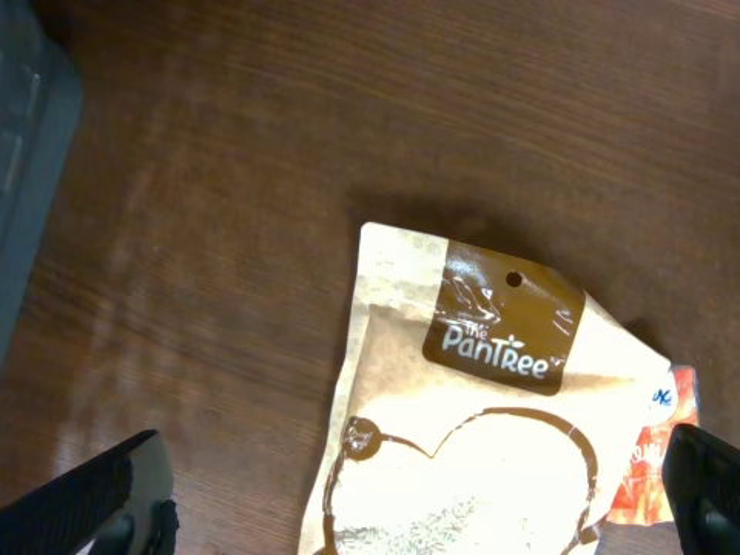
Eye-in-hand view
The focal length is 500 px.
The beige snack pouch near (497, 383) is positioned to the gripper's right.
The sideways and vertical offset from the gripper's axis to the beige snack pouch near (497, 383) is 1.5 inches right and 3.2 inches down.
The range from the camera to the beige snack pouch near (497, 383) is 9.7 inches.
